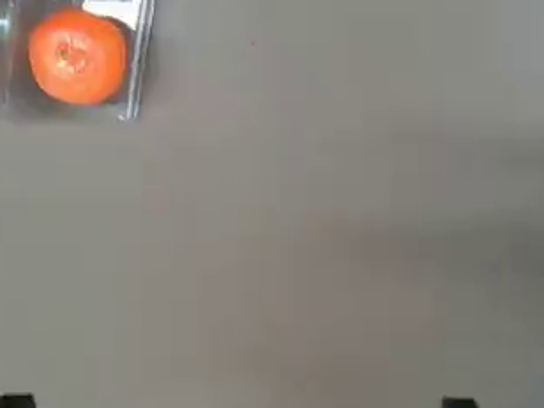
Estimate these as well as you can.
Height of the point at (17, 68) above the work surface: 7.5 centimeters
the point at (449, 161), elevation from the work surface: 0.0 centimeters
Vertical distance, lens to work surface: 61.3 centimeters
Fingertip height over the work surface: 46.8 centimeters
